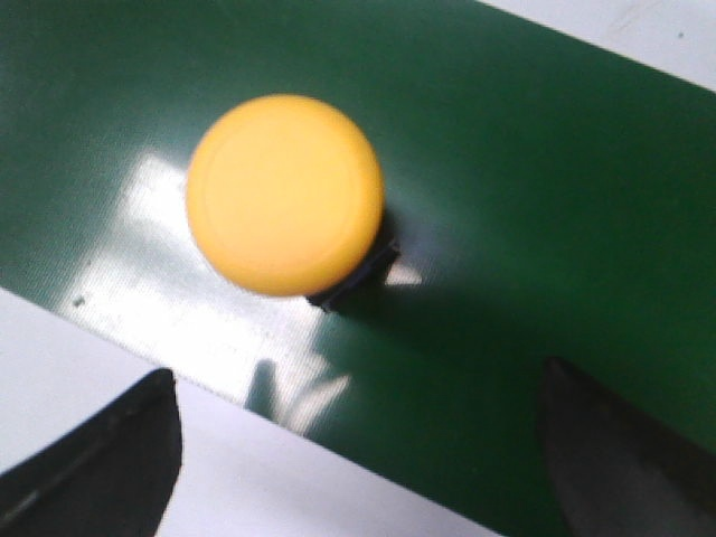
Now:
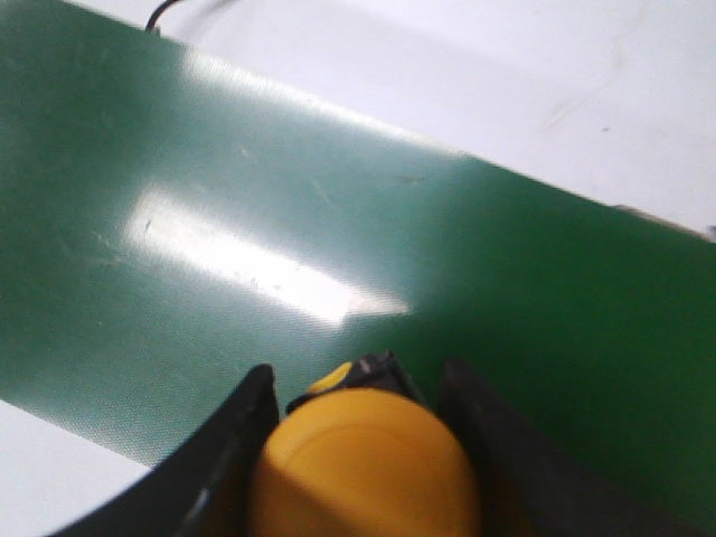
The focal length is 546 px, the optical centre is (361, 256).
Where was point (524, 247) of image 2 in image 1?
[605, 133]
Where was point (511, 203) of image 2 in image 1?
[593, 80]
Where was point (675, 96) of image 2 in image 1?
out of view
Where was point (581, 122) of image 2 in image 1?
[652, 23]
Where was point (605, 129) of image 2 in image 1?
[679, 32]
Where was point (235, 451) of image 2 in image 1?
on the gripper
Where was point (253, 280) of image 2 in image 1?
hidden
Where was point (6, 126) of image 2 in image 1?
out of view
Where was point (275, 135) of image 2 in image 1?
out of view
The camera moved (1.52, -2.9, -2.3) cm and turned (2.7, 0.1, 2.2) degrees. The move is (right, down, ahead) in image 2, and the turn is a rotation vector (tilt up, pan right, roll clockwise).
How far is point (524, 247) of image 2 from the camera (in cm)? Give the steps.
Same point in image 1: (605, 133)
Lens distortion: small
Corrected for the turn = (605, 133) rotated by (-2.7, -0.1, -2.2) degrees = (597, 151)
Shift in y = 151 - 247 = -96 px
Pixels from centre = 151 - 256 = -105 px
Depth = (focal length · move down - pixels from centre · move ahead) / shift = (546 · (-2.9) - (-105) · (-2.3)) / (-96) = (-1583.4 - 241.5) / (-96) = -1824.9 / (-96) = 19.0 cm
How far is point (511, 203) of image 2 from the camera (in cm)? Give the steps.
Same point in image 1: (593, 80)
Lens distortion: small
Corrected for the turn = (593, 80) rotated by (-2.7, -0.1, -2.2) degrees = (582, 100)
Shift in y = 100 - 203 = -103 px
Pixels from centre = 100 - 256 = -156 px
Depth = (focal length · move down - pixels from centre · move ahead) / shift = (546 · (-2.9) - (-156) · (-2.3)) / (-103) = (-1583.4 - 358.8) / (-103) = -1942.2 / (-103) = 18.9 cm
